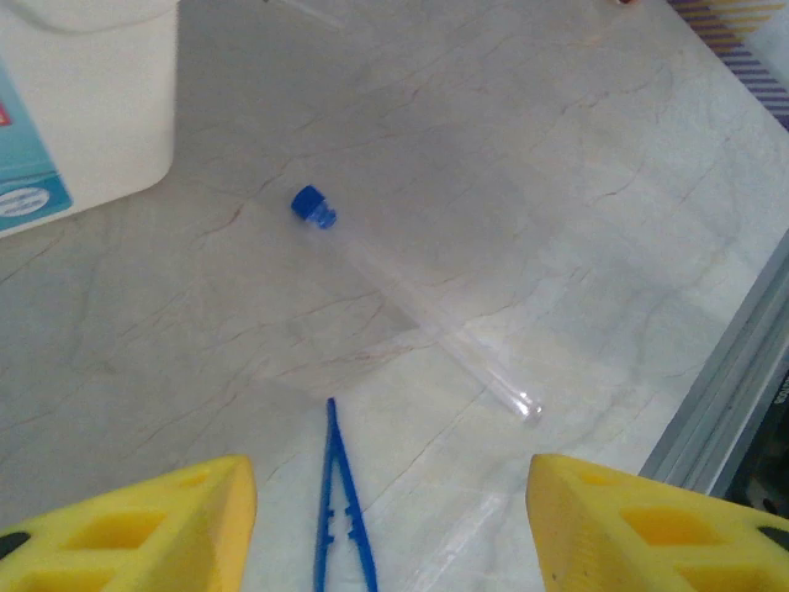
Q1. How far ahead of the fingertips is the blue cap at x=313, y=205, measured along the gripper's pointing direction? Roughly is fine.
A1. The blue cap at x=313, y=205 is 0.16 m ahead.

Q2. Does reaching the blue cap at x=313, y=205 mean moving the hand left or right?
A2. left

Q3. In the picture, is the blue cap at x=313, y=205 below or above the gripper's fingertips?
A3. In the picture, the blue cap at x=313, y=205 is above the gripper's fingertips.

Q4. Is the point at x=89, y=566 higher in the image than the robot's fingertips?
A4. No.

